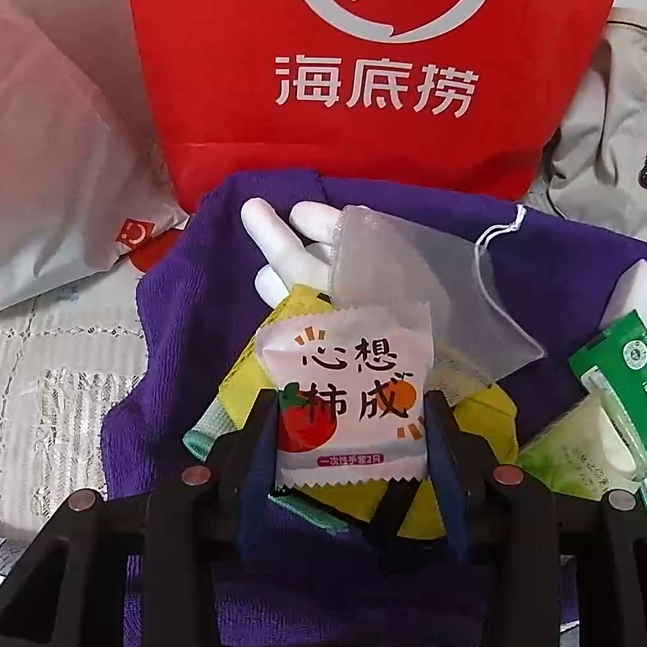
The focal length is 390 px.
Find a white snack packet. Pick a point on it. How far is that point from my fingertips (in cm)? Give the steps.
Where the fingertips would meet: pixel (349, 403), depth ≈ 13.1 cm
White snack packet: pixel (348, 374), depth ≈ 11.7 cm
Forward = object depth - fingertip depth = 11.7 - 13.1 = -1.4 cm
Right of the fingertips ≈ 0.0 cm
Down from the fingertips ≈ -1.3 cm
Distance = sqrt(forward^2 + right^2 + down^2) = sqrt((-1.4)^2 + 0.0^2 + (-1.3)^2) = 1.9 cm
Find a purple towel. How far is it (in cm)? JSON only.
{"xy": [309, 588], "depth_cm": 10.7}
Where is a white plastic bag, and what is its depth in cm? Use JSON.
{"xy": [28, 192], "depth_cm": 12.9}
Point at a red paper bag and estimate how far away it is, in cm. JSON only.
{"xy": [344, 16], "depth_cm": 13.3}
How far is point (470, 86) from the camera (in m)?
0.164
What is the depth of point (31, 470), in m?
0.131
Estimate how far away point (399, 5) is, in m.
0.130
